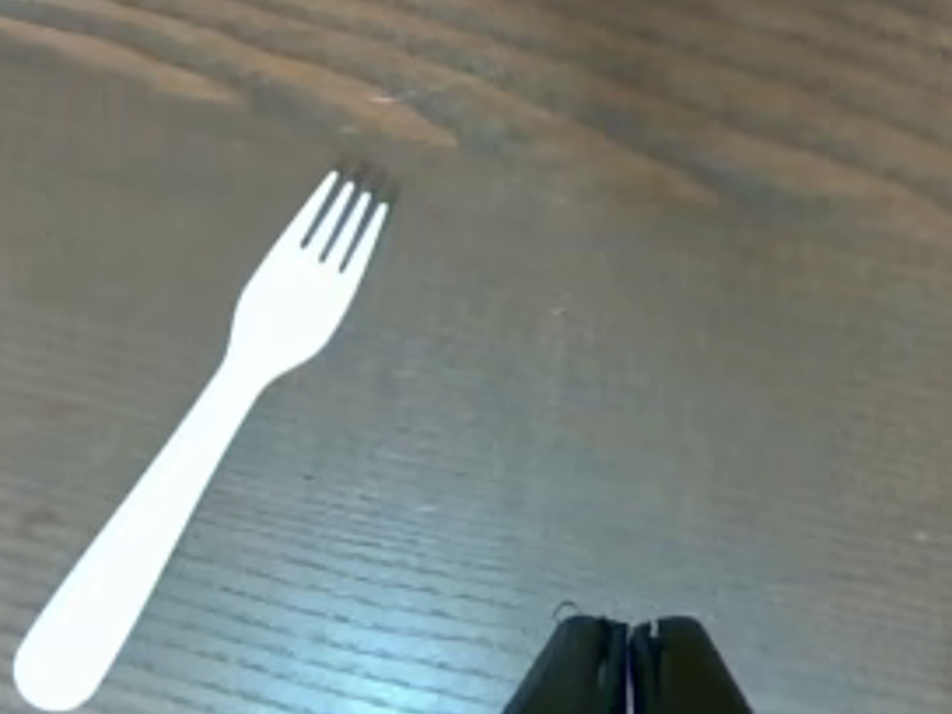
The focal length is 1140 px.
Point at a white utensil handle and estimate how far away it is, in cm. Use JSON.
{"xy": [82, 628], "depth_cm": 30.2}
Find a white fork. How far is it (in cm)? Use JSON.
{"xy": [299, 292], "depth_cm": 30.9}
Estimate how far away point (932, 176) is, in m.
0.327
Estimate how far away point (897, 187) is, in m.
0.326
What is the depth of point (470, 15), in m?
0.320
